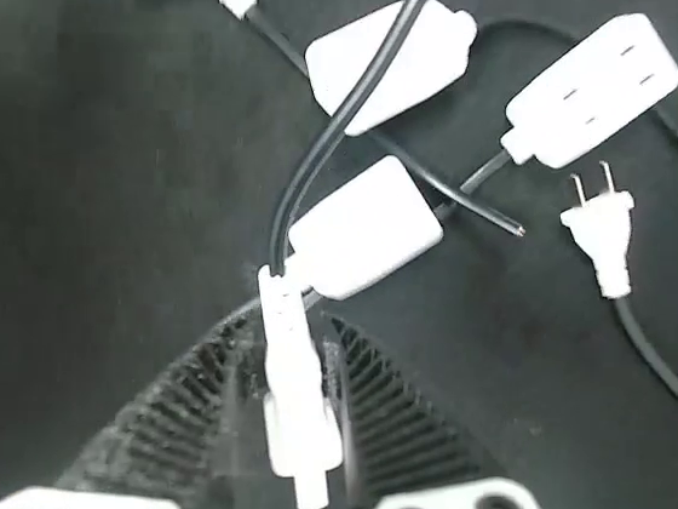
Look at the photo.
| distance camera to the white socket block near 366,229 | 7.5 in |
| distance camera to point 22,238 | 8.2 in |
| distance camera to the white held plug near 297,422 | 4.7 in |
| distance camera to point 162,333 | 8.6 in |
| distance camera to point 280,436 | 4.8 in |
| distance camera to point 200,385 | 4.1 in |
